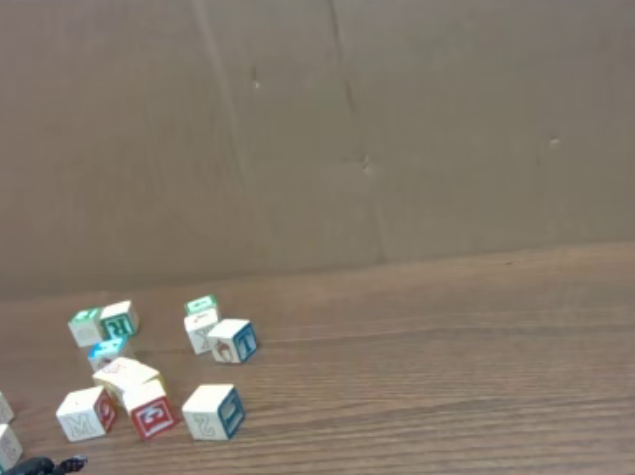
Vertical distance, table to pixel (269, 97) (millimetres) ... 203
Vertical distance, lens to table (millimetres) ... 257
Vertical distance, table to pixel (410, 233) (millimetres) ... 32
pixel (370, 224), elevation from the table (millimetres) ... 47
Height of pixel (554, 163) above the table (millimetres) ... 89
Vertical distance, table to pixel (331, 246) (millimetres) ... 26
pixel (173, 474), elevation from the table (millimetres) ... 0
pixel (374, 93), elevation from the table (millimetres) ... 187
